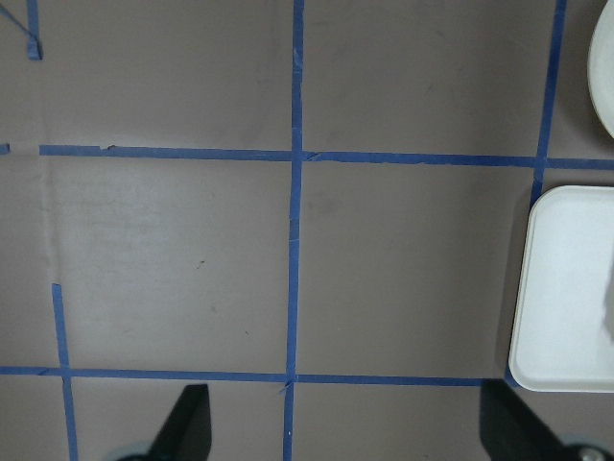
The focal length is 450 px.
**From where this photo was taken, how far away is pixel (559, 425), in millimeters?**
Roughly 497 mm.

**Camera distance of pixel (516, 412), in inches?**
Roughly 4.8 in.

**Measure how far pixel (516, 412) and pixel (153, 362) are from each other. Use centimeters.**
Roughly 43.4 cm.

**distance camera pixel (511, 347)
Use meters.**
Roughly 0.470 m.

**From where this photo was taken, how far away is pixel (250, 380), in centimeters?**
Roughly 48.6 cm.

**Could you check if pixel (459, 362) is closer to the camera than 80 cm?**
Yes.

